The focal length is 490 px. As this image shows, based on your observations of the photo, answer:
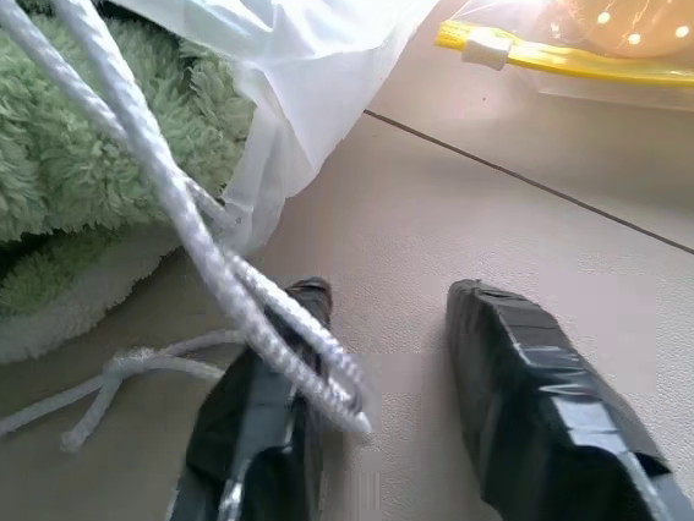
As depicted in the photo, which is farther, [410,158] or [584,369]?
[410,158]

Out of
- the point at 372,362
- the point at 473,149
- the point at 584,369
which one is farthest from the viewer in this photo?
the point at 473,149

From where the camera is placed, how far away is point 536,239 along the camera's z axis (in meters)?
0.118

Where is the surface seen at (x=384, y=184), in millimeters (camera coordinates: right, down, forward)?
(10, -22, 134)

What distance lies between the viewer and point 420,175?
0.135 meters

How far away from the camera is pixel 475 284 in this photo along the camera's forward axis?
0.096 metres

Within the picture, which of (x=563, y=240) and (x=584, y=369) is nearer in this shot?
(x=584, y=369)

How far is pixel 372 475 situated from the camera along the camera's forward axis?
3.39 inches

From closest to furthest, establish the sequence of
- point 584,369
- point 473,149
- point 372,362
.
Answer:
point 584,369, point 372,362, point 473,149

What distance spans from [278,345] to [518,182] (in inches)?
3.68

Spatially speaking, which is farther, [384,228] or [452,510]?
[384,228]

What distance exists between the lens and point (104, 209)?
73 mm

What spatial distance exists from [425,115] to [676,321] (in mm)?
88

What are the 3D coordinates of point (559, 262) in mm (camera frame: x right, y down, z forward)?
(50, 0, 113)

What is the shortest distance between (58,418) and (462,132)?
0.128 metres

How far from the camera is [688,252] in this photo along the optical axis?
11.2 cm

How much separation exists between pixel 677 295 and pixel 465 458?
0.198ft

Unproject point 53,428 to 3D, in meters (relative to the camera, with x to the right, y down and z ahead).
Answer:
(-0.061, 0.035, 0.098)

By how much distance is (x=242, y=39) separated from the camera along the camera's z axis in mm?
77

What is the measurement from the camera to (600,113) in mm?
139

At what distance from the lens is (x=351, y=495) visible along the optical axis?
0.084 metres

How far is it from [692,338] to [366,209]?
0.256 feet
